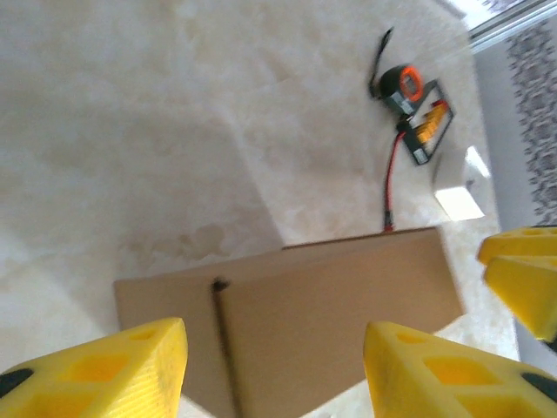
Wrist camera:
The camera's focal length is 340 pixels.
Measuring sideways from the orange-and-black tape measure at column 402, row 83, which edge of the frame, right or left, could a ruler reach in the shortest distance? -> Right
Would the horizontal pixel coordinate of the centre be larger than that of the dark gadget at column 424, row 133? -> No
